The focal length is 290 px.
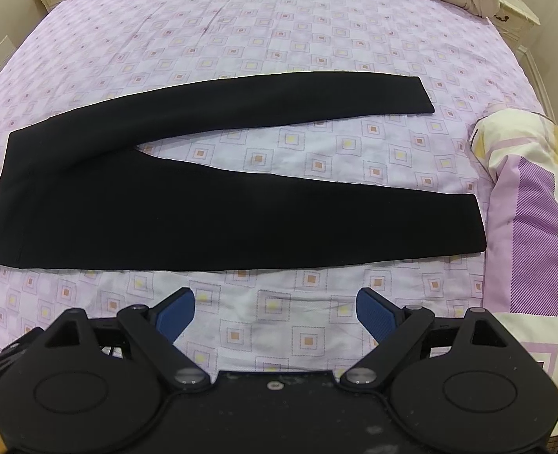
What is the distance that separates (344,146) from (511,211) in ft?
0.975

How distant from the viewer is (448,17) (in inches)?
25.42

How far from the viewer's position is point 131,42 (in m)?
0.505

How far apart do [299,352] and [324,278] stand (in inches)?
3.70

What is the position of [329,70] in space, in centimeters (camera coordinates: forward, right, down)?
(48.8, 9.5, -29.1)

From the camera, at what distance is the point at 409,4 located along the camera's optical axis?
0.640 meters

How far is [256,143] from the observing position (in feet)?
1.383

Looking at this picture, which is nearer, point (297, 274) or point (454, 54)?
point (297, 274)

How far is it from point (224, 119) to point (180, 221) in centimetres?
17.3

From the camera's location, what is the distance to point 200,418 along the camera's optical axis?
4.4cm

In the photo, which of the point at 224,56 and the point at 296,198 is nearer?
the point at 296,198

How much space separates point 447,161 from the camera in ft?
1.397

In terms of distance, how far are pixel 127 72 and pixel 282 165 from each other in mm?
378

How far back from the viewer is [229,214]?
1.194ft

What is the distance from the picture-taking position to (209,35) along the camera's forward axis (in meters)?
0.514

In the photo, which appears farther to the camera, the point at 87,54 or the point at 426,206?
the point at 87,54

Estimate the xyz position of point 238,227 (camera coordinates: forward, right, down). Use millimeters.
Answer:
(360, -50, 0)
